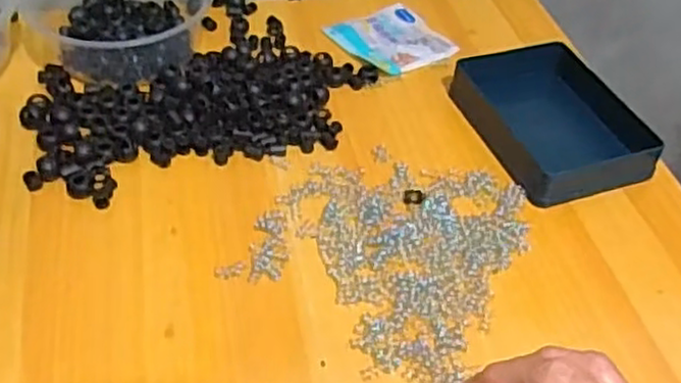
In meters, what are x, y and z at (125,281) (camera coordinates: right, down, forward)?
(-0.134, 0.056, 0.464)

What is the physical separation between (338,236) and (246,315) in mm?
84

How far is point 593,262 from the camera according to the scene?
1.610 ft

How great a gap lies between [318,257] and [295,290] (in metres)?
0.029

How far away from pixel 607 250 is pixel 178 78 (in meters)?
0.350

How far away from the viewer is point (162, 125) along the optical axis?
55.2 cm

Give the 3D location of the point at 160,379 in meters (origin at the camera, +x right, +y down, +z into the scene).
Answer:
(-0.100, 0.105, 0.415)

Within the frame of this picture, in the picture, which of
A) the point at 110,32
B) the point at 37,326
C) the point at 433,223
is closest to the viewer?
the point at 37,326

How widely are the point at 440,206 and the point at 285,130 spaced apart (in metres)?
0.134

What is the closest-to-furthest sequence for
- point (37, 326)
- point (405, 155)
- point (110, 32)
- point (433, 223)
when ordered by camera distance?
point (37, 326) → point (433, 223) → point (405, 155) → point (110, 32)

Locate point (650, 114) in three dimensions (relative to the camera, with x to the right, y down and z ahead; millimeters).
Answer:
(418, -103, 966)

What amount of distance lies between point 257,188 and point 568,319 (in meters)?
0.230

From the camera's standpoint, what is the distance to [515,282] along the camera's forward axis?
474 millimetres

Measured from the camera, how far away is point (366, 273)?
472mm

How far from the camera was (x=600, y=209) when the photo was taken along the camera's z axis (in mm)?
526

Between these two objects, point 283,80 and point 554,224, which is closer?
point 554,224

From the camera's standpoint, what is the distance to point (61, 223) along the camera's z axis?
49.9 cm

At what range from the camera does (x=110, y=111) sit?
561 mm

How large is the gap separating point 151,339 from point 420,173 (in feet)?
0.741

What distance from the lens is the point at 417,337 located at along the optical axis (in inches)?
17.28

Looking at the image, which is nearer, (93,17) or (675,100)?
(93,17)

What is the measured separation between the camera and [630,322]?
45.6cm

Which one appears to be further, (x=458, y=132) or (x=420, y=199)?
(x=458, y=132)
